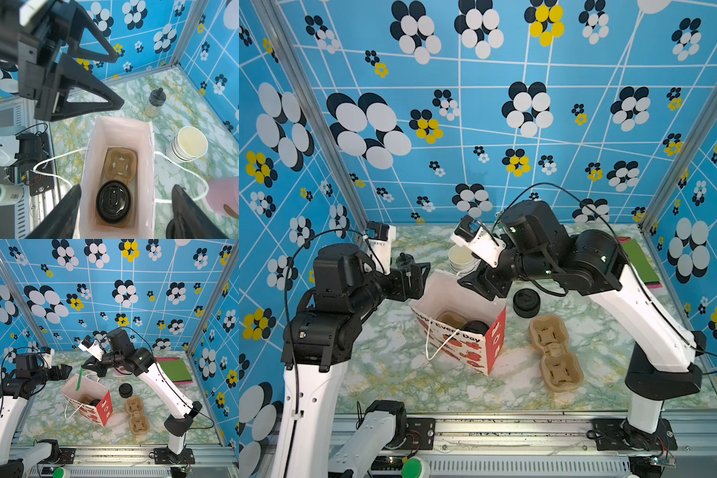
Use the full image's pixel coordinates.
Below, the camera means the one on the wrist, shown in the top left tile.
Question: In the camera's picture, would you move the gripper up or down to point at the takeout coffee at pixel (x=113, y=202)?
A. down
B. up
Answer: A

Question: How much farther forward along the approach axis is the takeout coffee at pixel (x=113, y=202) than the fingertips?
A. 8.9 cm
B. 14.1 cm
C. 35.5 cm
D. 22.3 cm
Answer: B

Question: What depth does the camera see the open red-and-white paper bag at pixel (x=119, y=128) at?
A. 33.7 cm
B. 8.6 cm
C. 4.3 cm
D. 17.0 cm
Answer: A

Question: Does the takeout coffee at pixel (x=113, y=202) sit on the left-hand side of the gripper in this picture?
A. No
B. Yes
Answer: B

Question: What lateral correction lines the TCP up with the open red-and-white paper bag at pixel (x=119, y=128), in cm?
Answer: left by 1.0 cm

